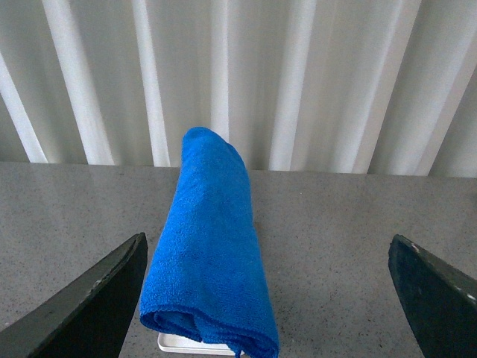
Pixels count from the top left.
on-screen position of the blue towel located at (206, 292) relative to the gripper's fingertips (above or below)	below
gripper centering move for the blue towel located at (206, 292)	3.4 centimeters left; 12.4 centimeters down
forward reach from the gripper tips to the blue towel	8.4 centimeters
